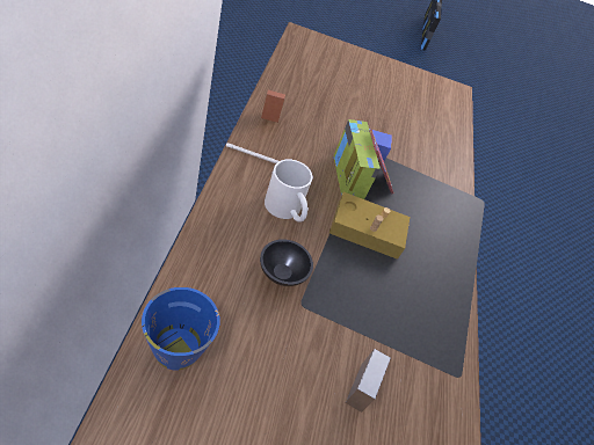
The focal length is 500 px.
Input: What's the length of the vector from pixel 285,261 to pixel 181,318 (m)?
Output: 0.211 meters
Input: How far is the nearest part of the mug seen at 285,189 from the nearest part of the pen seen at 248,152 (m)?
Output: 0.064 meters
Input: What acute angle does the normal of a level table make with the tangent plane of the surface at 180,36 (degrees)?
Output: 0 deg
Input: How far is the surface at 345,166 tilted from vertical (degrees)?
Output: 0 deg
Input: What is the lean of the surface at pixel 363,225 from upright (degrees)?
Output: 89 deg
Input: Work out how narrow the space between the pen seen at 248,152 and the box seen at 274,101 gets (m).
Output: 0.116 meters
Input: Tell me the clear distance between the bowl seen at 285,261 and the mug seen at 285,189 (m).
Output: 0.048 meters
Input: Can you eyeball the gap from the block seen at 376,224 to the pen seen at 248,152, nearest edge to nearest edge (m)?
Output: 0.119 meters
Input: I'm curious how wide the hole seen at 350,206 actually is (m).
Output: 0.024 meters
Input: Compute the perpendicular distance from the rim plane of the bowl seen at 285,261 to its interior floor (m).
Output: 0.032 meters
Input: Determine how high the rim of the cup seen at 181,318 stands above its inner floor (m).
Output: 0.082 meters
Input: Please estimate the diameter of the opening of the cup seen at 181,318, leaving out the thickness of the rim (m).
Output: 0.092 meters
